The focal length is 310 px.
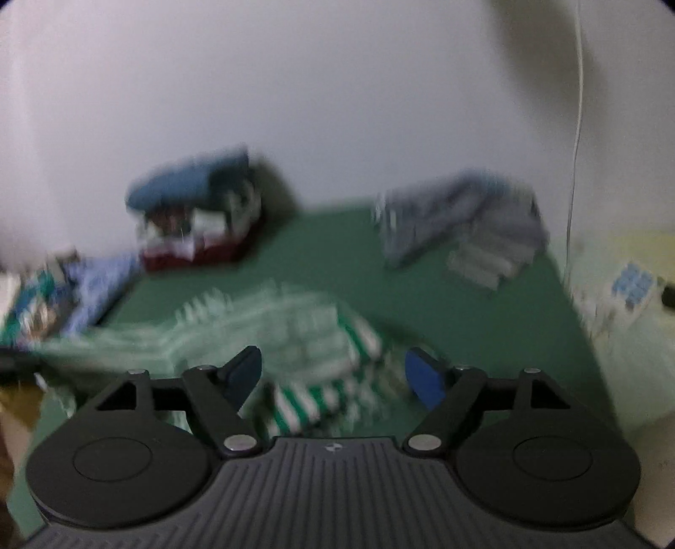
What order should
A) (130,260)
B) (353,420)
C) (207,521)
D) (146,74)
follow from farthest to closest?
(130,260), (146,74), (353,420), (207,521)

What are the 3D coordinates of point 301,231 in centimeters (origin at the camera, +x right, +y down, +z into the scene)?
(-6.2, -7.8, 60.1)

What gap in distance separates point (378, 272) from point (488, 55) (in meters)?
0.454

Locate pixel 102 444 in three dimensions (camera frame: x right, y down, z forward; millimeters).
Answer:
(-49, 36, 45)

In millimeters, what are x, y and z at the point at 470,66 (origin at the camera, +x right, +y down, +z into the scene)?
(250, -376, 446)

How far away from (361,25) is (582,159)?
20.94 inches

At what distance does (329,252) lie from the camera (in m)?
0.521

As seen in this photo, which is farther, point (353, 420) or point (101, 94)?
point (101, 94)

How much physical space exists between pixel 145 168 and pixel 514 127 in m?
0.856

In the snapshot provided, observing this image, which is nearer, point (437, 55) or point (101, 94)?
point (437, 55)

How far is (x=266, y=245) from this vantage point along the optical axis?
0.584m

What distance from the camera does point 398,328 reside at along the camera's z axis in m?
0.360

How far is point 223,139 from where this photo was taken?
610 millimetres

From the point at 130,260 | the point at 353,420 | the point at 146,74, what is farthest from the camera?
the point at 130,260

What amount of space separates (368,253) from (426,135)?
269 millimetres

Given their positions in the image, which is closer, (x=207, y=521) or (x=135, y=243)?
(x=207, y=521)

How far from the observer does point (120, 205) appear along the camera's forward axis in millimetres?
754

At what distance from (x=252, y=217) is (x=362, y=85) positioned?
336mm

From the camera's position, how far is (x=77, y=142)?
63.7 centimetres

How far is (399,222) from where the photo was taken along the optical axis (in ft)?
1.558

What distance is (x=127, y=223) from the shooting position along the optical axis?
79.1cm

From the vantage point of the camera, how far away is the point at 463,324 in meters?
0.339

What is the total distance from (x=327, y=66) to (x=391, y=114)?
0.499 ft
